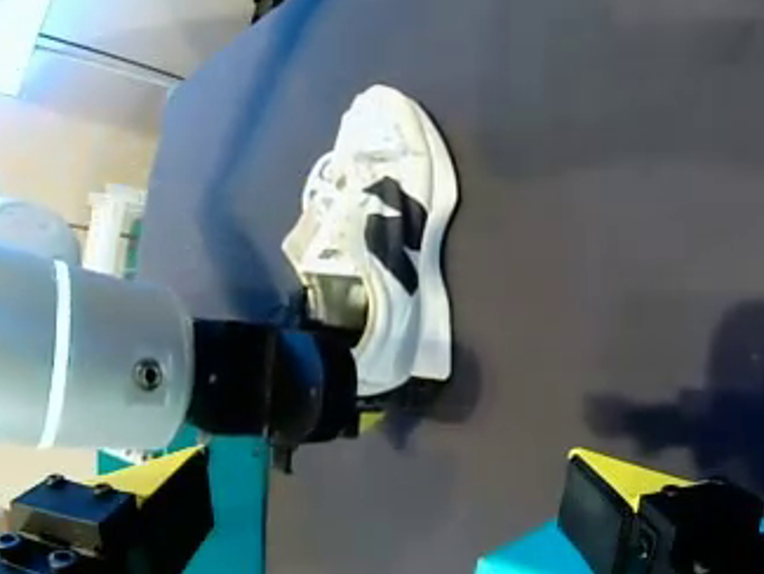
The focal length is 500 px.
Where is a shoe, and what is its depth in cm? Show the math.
Location: (379, 201)
Edge pixels: (288, 237), (443, 244)
Apparent size = √((443 − 288)² + (244 − 237)²) = 155 px
True size ≈ 13.1 cm
Distance from the camera = focal length × true size ÷ apparent size = 500 × 13.1 ÷ 155 = 42.3 cm
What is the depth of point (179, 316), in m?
0.245
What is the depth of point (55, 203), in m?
1.914
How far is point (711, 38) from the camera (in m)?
0.283
